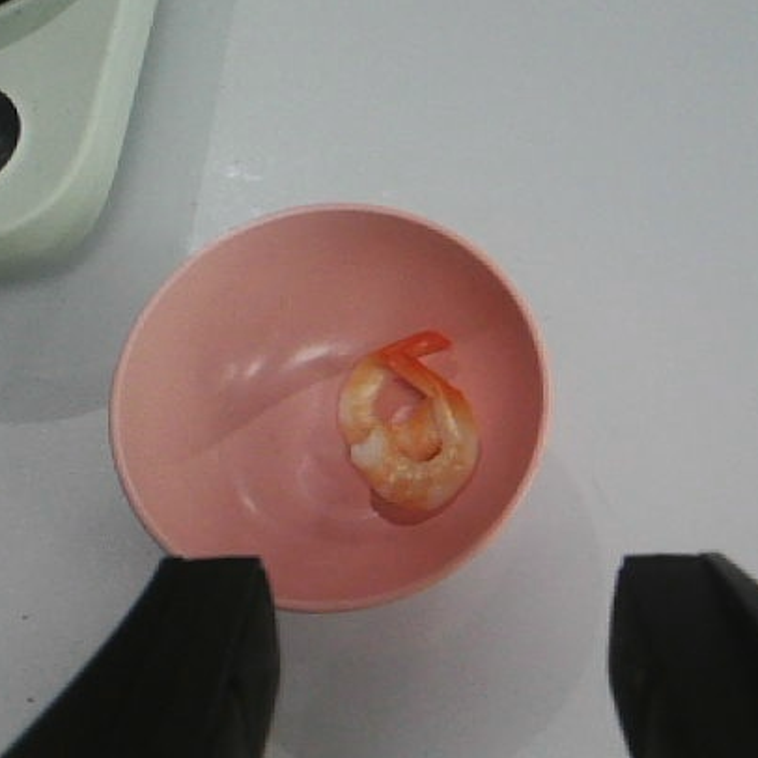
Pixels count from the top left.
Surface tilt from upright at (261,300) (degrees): 30 degrees
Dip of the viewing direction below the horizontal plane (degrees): 66 degrees
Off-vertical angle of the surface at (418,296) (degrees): 28 degrees
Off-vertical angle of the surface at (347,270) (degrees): 26 degrees
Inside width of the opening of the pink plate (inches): 5 inches
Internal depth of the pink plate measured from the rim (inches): 2 inches
